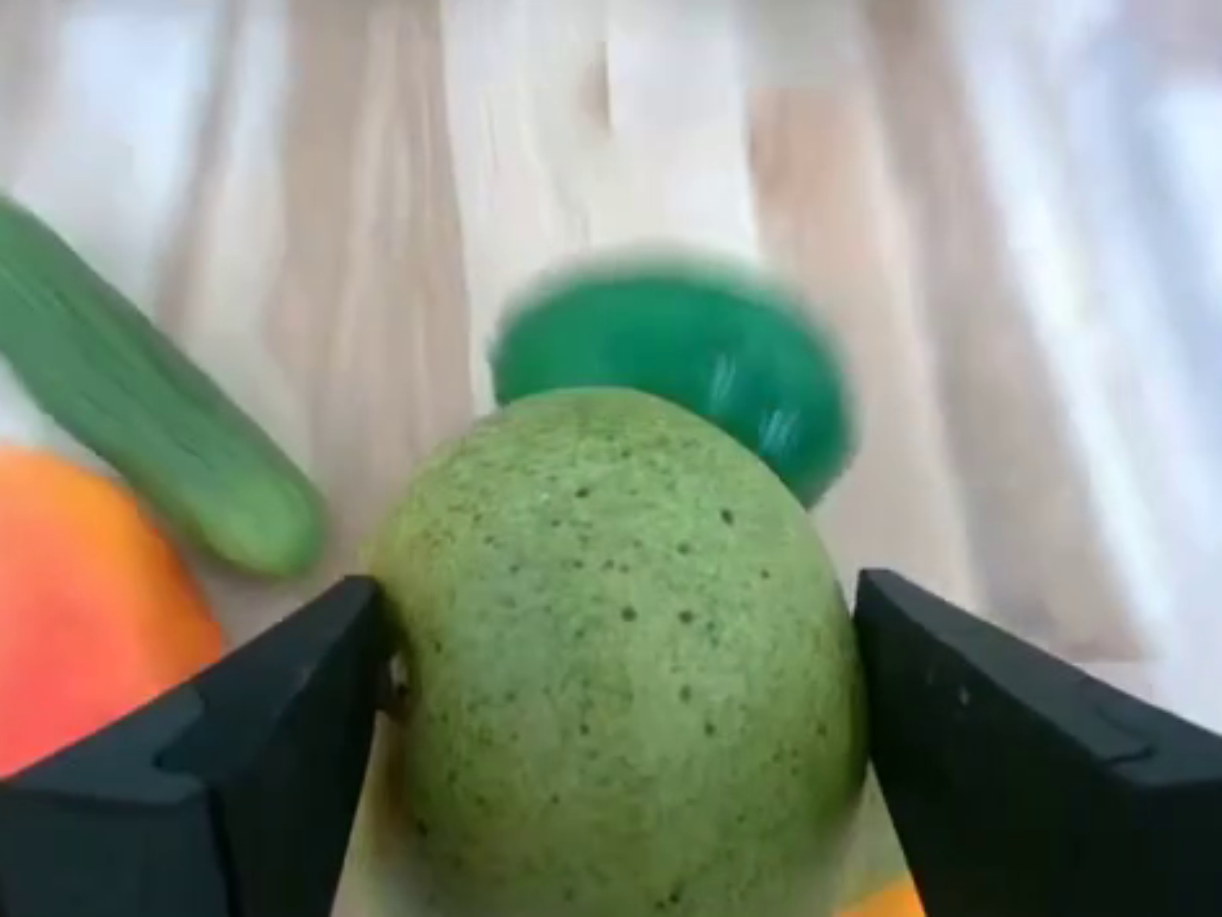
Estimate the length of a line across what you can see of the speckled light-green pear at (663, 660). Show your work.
Actual size ≈ 5.1 cm
Edge pixels: (394, 660), (858, 660)
Apparent size = 858 - 394 = 464 px
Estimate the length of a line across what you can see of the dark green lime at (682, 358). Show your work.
Actual size ≈ 8.2 cm
Edge pixels: (517, 304), (852, 414)
Apparent size = √((852 - 517)² + (414 - 304)²) = 353 px
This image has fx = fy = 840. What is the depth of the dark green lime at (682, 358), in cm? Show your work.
Distance = focal length × actual size / apparent size = 840 × 8.2 / 353 = 19.5 cm
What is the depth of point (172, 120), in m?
0.300
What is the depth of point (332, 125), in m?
0.293
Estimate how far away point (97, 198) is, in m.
0.289
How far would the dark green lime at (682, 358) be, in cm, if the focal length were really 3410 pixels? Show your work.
Distance = focal length × actual size / apparent size = 3410 × 8.2 / 353 = 79.2 cm
